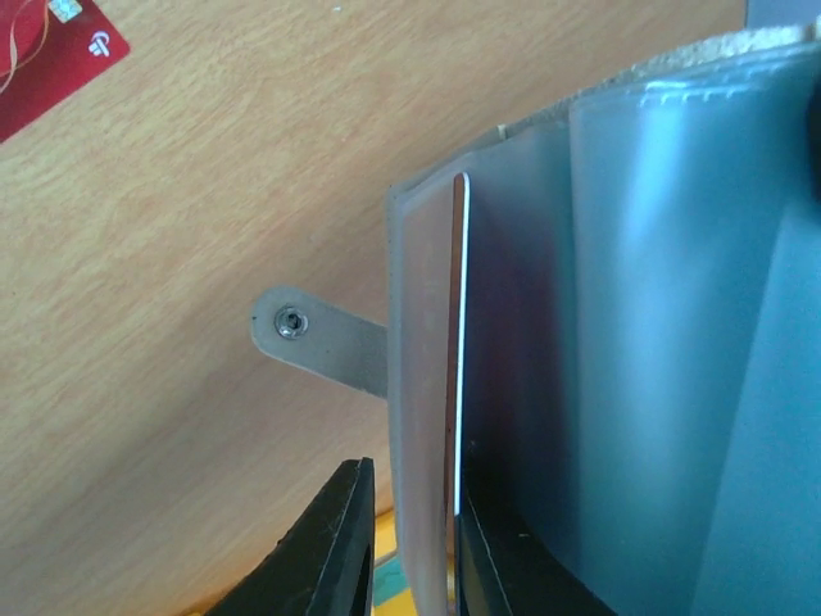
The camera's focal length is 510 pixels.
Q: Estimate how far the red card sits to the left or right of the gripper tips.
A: 15.2 cm left
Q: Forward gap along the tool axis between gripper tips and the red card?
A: around 18.3 cm
